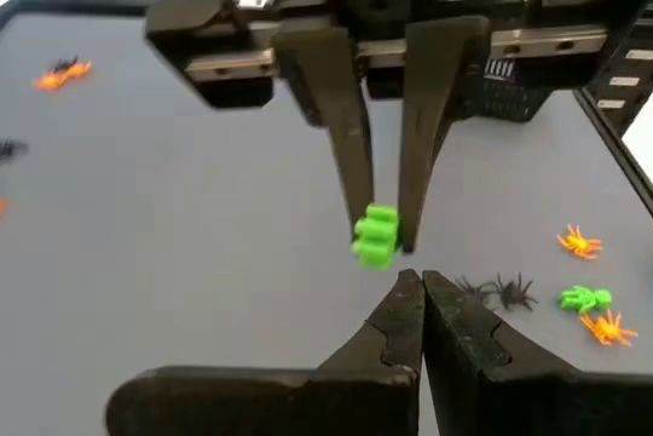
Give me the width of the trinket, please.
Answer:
15 mm
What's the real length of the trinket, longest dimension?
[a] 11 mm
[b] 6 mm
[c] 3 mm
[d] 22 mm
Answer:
d
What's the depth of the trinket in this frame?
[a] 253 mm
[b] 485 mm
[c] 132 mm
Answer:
c
